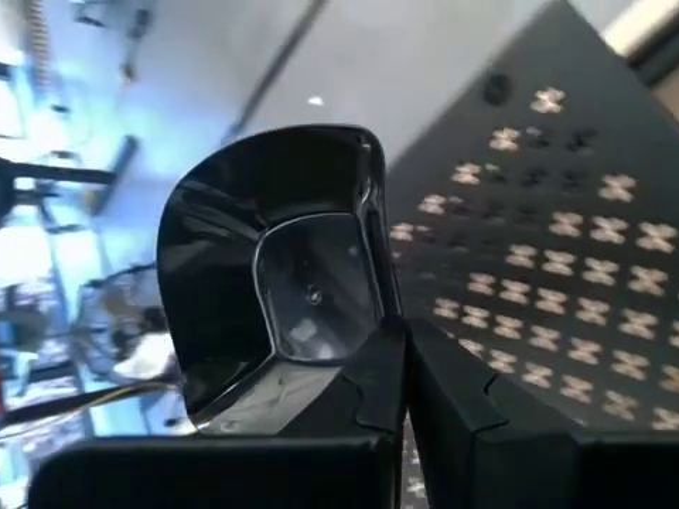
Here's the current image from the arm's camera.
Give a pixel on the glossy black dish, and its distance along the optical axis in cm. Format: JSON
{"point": [275, 289], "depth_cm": 14.4}
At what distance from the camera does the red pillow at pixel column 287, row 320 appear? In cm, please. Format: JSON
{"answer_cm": null}
